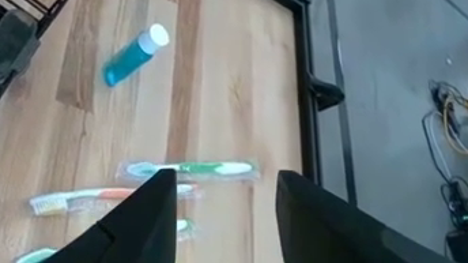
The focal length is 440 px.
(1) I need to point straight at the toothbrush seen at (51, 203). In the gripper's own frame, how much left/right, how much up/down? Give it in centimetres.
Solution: 13 left and 15 down
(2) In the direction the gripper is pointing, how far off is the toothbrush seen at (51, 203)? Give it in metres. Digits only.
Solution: 0.23
